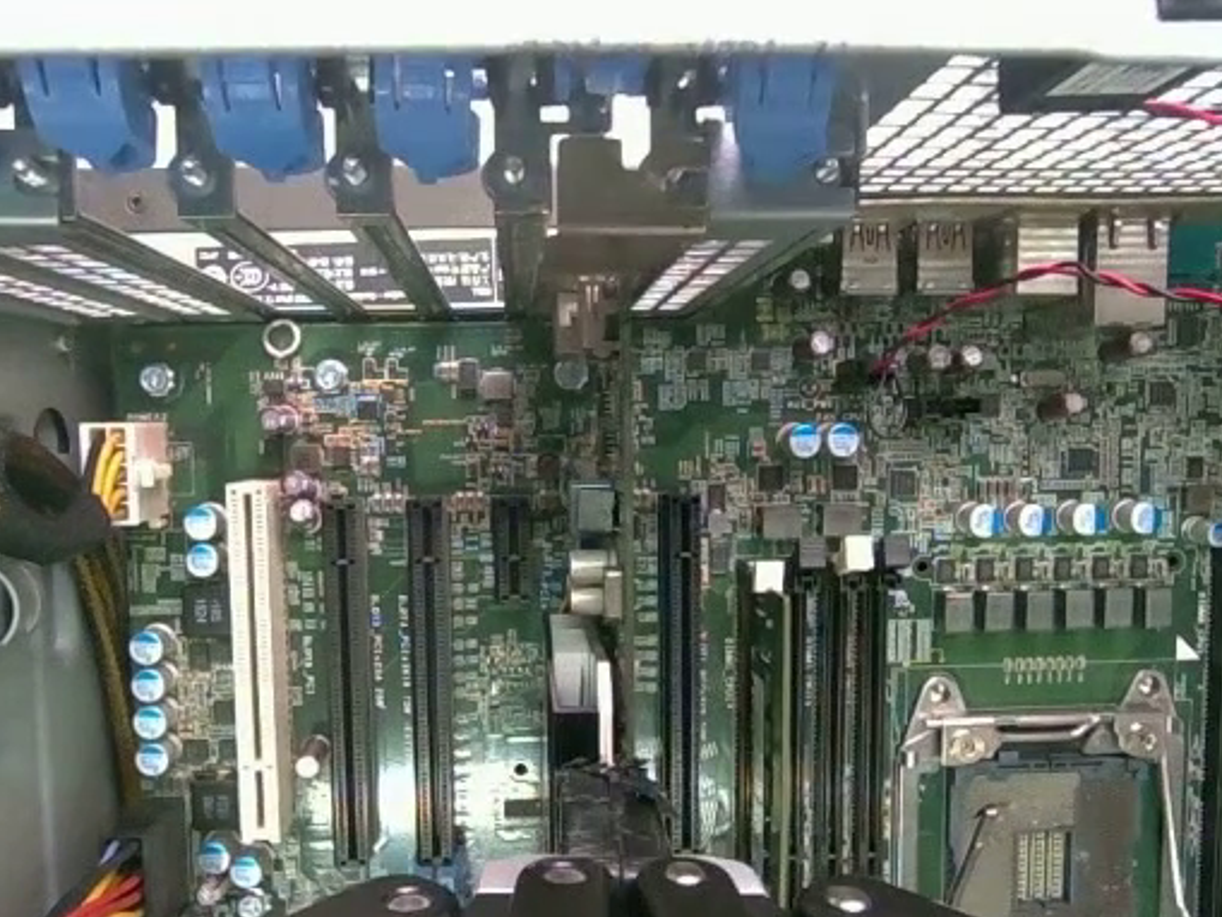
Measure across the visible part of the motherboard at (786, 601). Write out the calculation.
True size ≈ 27.4 cm
Edges: (130, 572), (1209, 621)
Size in the image = √((1209 − 130)² + (621 − 572)²) = 1080 px
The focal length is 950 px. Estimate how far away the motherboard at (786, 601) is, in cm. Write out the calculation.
Depth = focal length × true size ÷ size in the image = 950 × 27.4 ÷ 1080 = 24.1 cm
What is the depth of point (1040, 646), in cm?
24.0
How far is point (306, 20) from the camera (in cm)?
7.9
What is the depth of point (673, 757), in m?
0.236
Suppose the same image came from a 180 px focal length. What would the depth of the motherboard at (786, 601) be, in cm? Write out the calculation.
Depth = focal length × true size ÷ size in the image = 180 × 27.4 ÷ 1080 = 4.6 cm
